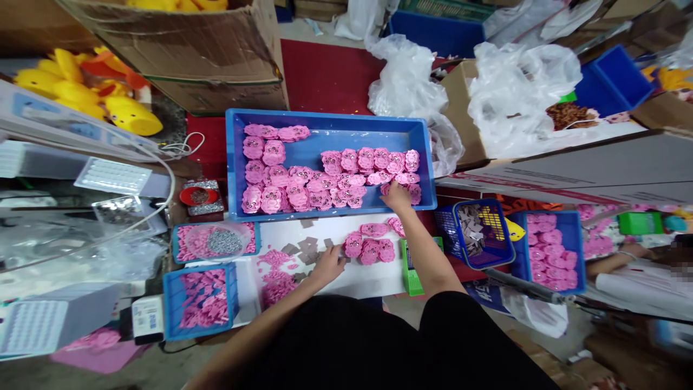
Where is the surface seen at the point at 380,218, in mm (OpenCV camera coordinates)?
(106, 109, 622)

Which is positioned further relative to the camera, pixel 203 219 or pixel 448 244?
pixel 448 244

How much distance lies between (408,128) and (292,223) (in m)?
0.587

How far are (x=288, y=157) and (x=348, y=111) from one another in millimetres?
310

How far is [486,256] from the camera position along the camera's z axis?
23.16 inches

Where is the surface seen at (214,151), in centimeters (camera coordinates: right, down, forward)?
(-42.5, -18.0, 54.3)

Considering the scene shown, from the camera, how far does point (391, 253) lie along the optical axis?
0.582 meters

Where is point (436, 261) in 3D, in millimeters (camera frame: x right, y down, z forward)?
(181, 184, 368)

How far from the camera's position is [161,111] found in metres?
0.504

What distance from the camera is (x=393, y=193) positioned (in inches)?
20.73

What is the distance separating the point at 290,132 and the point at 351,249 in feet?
1.743

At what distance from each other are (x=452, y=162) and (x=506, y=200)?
1.258 ft

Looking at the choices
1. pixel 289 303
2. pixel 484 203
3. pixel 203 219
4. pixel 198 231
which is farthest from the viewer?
pixel 484 203

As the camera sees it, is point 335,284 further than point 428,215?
No

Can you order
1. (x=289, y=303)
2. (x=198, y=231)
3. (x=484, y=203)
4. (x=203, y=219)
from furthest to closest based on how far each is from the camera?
(x=484, y=203) > (x=203, y=219) > (x=198, y=231) > (x=289, y=303)

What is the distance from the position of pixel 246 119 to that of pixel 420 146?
0.559 metres

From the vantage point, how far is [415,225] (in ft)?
1.463

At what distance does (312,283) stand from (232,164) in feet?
1.478

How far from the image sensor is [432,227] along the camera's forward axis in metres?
0.672

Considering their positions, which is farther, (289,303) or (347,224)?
(347,224)

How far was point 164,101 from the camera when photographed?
50.1 cm

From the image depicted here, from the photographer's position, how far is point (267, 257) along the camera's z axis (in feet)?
1.787

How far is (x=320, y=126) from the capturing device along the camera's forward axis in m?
0.578
